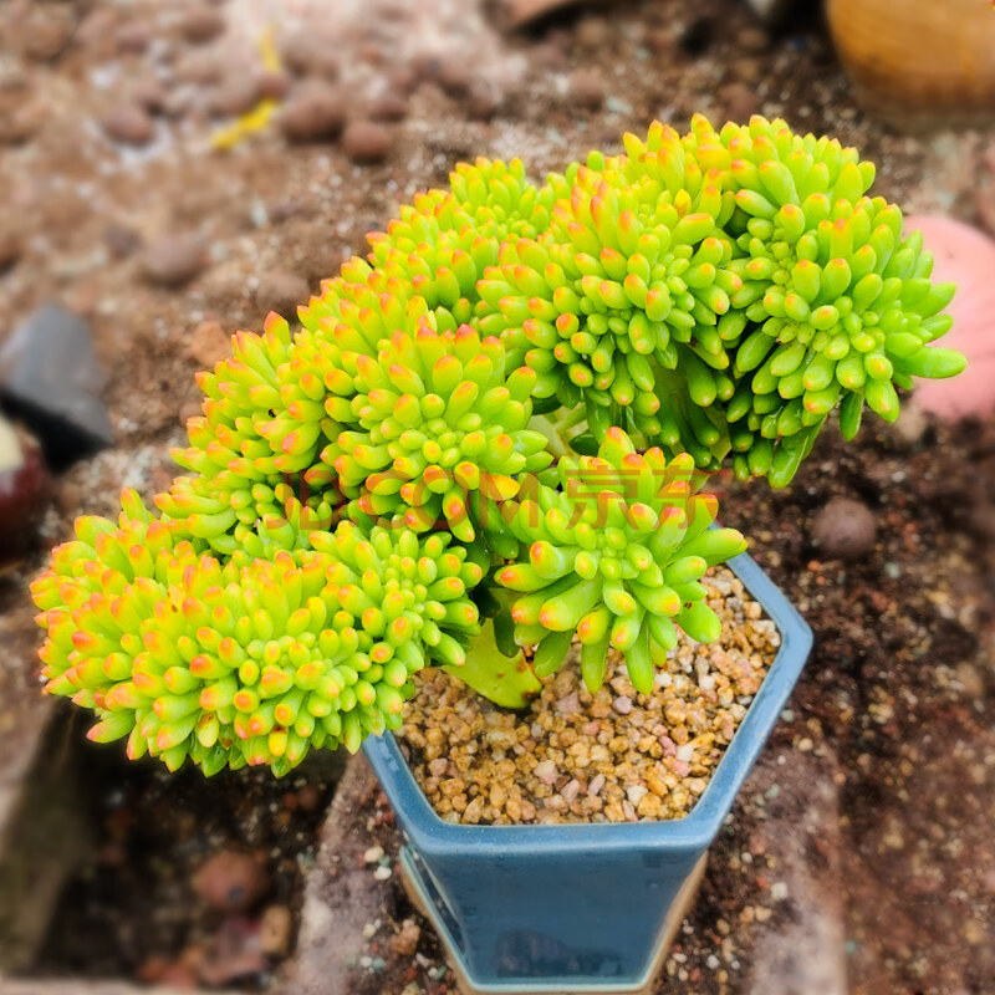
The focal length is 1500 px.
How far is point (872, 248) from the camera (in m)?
0.295
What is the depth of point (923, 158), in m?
0.601
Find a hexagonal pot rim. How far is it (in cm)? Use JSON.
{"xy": [621, 833], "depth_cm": 34.4}
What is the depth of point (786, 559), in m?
0.512
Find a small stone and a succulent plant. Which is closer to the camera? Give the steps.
Small stone: at (231, 881), depth: about 47.8 cm
Succulent plant: at (494, 447), depth: about 29.1 cm
Depths: 29.1 < 47.8
Answer: succulent plant
